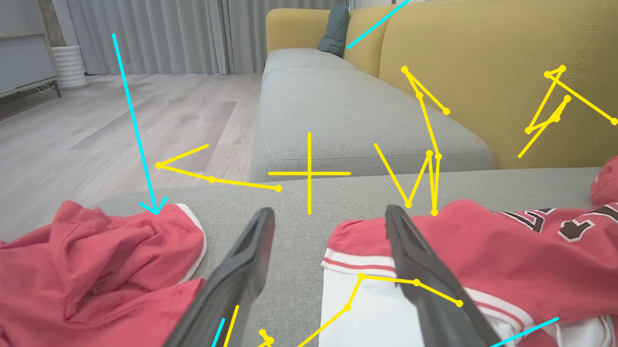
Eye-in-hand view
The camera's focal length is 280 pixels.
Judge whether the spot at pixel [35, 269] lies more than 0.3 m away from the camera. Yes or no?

no

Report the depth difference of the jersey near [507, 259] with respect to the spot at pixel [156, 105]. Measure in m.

-2.019 m

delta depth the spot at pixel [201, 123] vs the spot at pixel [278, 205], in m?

1.502 m

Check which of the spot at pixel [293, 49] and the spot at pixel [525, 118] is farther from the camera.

the spot at pixel [293, 49]

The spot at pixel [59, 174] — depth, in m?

1.227 m

